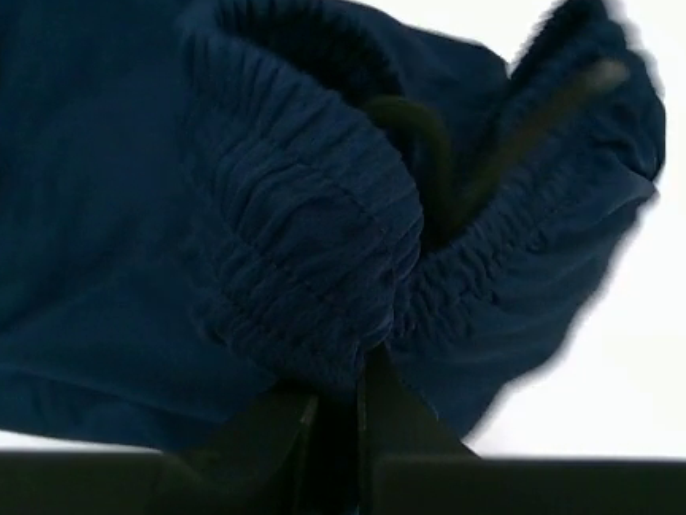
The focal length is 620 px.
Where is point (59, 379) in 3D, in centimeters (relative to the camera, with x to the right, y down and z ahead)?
(-13.4, 5.8, 29.6)

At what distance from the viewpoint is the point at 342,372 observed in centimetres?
11.4

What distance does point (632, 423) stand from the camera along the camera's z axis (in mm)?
332

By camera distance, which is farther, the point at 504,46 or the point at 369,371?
the point at 504,46

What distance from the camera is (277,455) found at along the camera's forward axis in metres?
0.075

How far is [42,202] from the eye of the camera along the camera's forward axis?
0.290 m

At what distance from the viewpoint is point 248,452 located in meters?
0.077

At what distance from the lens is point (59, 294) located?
29.5 cm

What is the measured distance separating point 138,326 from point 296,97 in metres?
0.207

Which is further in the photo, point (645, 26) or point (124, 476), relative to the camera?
point (645, 26)

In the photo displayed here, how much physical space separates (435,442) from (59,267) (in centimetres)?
25.7

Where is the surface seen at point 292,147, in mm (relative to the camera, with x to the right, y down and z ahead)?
(-9, -21, 115)

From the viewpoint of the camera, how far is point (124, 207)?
0.934ft

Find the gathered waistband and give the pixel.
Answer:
(327,242)

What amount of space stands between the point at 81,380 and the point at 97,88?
0.136 m

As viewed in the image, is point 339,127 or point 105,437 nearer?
point 339,127

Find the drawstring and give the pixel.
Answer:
(540, 123)

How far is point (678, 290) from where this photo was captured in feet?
1.041

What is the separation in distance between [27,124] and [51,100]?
0.016 meters
